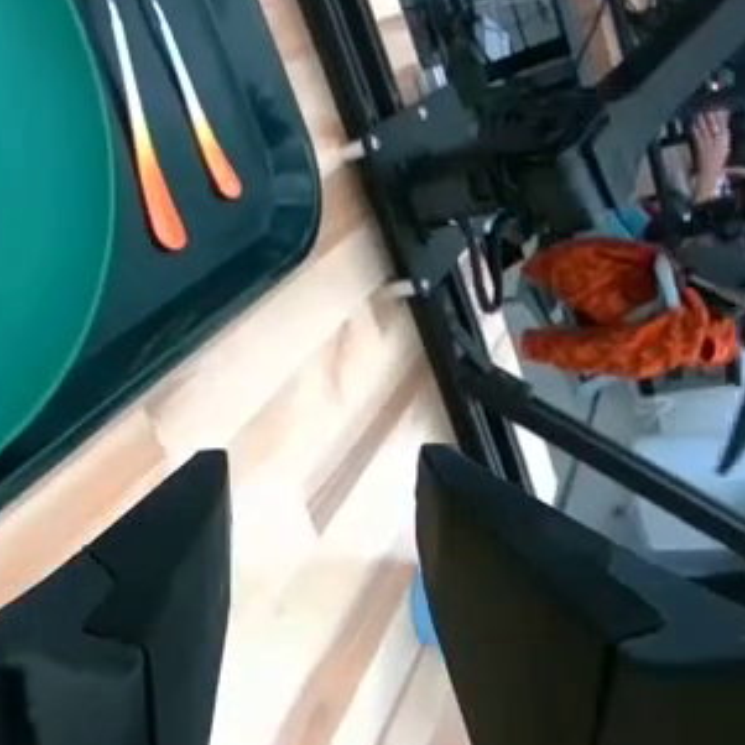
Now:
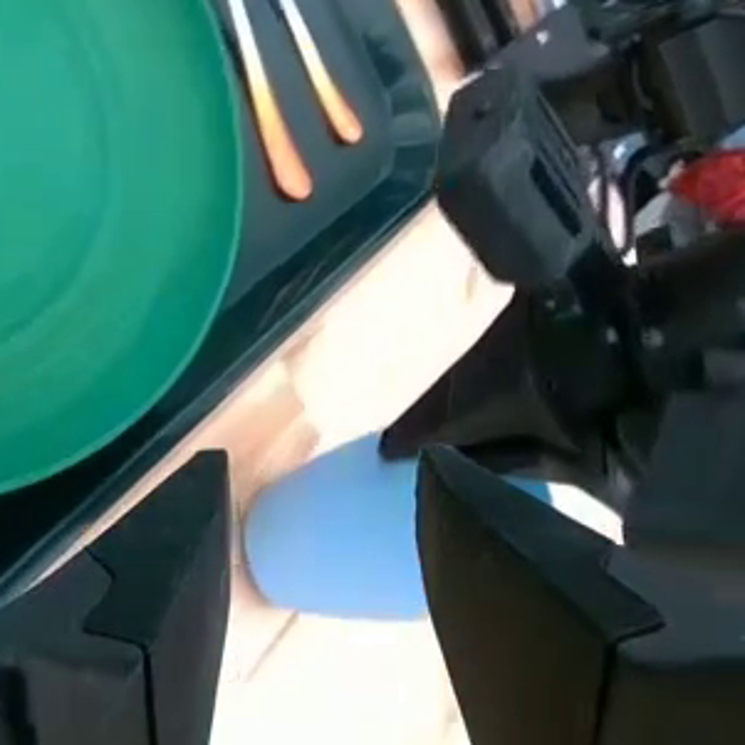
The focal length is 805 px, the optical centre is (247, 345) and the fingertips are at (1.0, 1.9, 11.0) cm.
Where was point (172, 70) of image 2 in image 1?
[49, 114]
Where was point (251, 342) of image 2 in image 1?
[118, 386]
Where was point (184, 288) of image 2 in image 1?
[52, 322]
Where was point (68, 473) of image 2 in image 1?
out of view
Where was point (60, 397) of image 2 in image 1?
out of view
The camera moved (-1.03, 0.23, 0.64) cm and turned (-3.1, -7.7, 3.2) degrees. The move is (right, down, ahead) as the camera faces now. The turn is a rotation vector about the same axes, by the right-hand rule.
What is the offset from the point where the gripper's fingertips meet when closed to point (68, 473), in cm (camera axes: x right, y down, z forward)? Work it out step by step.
In image 1: out of view, so can't triangulate
Estimated depth ≈ 26.7 cm
Right of the camera = (x − centre x) × depth ÷ focal length = (68 − 247) × 26.7 ÷ 805 = -5.9 cm
Down from the camera = (y − centre y) × depth ÷ focal length = (473 − 345) × 26.7 ÷ 805 = 4.2 cm
From the fingertips = (right, down, depth) − fingertips = (-5.9, 4.2, 26.7) − (1.0, 1.9, 11.0) = (-6.9, 2.3, 15.7) cm
If I closed now, would that point be between the fingertips? no
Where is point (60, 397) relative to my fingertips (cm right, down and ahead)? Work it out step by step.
In image 1: out of view, so can't triangulate
Estimated depth ≈ 26.7 cm
Right of the camera = (x − centre x) × depth ÷ focal length = (60 − 247) × 26.7 ÷ 805 = -6.2 cm
Down from the camera = (y − centre y) × depth ÷ focal length = (397 − 345) × 26.7 ÷ 805 = 1.7 cm
From the fingertips = (right, down, depth) − fingertips = (-6.2, 1.7, 26.7) − (1.0, 1.9, 11.0) = (-7.2, -0.2, 15.7) cm
If I closed now, would that point be between the fingertips? no
